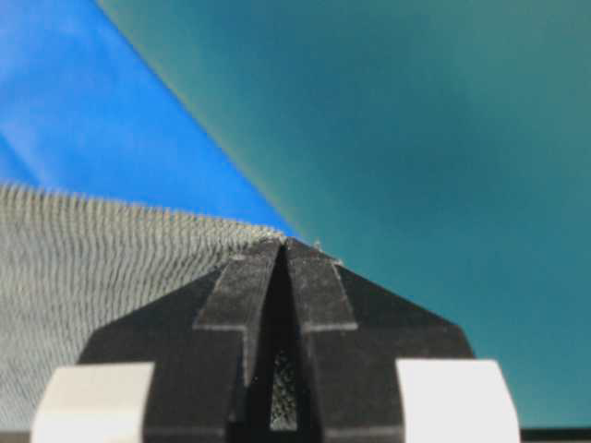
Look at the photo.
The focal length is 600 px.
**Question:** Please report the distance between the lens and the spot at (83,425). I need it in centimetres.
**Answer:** approx. 7.6 cm

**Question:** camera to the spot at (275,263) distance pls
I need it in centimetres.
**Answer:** approx. 13.4 cm

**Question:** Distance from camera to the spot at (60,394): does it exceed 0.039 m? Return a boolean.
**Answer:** true

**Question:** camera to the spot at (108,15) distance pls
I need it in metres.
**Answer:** approx. 0.514 m

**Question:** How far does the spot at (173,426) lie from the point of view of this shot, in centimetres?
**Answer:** approx. 7.5 cm

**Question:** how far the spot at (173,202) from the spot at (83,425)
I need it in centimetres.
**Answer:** approx. 36.7 cm

